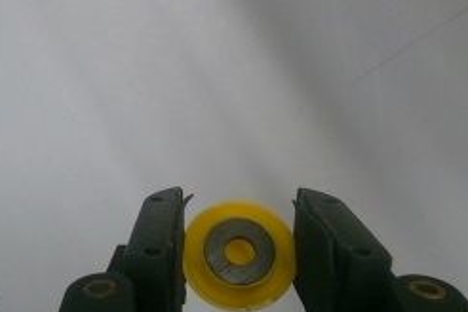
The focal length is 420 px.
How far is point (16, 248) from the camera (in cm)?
20.7
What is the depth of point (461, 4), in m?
0.211
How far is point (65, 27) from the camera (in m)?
0.216
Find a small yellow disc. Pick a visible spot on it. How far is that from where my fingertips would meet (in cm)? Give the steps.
Where the fingertips would meet: at (239, 237), depth ≈ 11.2 cm
Small yellow disc: at (238, 265), depth ≈ 8.7 cm
Ahead = object depth - fingertip depth = 8.7 - 11.2 = -2.5 cm
Right of the fingertips ≈ -0.2 cm
Down from the fingertips ≈ 0.5 cm
Straight-line distance = √(ahead² + right² + down²) = √((-2.5)² + (-0.2)² + 0.5²) = 2.6 cm
